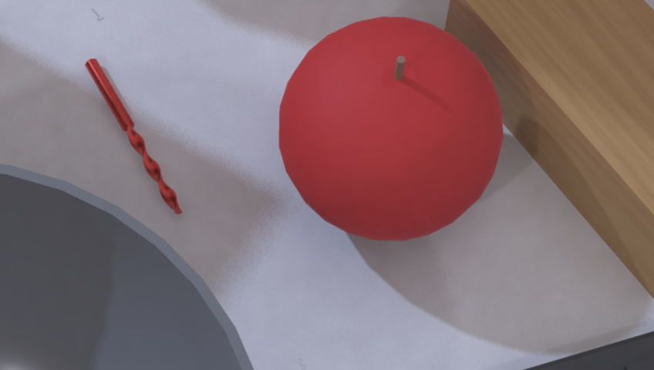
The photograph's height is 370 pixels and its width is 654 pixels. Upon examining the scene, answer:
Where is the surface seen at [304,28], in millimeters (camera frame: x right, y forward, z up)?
(-8, 575, 55)

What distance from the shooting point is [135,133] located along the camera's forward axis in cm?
55.1

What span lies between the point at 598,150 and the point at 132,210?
0.500 ft

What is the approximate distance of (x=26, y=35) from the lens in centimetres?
57.0

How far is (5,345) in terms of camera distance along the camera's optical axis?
0.502 meters

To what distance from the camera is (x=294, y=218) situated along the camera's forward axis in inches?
21.36

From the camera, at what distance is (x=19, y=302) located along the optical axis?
19.53 inches

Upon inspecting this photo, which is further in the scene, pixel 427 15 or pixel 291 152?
pixel 427 15

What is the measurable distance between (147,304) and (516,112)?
148mm

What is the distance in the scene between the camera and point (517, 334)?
1.730 feet

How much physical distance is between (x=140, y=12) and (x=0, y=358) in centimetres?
13.9

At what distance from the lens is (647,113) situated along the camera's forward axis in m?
0.518

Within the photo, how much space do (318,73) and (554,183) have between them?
10.0 cm

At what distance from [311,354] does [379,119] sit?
0.083 meters

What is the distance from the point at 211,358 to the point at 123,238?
0.042 m

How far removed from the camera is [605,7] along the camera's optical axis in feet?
1.757

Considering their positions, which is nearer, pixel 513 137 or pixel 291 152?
pixel 291 152

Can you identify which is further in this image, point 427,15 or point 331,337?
point 427,15

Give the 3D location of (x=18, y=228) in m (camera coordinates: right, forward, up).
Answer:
(-0.090, 0.480, -0.013)

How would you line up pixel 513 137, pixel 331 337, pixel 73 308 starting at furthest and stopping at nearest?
pixel 513 137, pixel 331 337, pixel 73 308

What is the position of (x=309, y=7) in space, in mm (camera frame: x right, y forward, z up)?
(-6, 579, 63)

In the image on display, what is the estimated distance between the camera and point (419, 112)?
48.9 cm

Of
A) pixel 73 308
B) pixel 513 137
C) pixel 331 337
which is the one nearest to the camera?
pixel 73 308
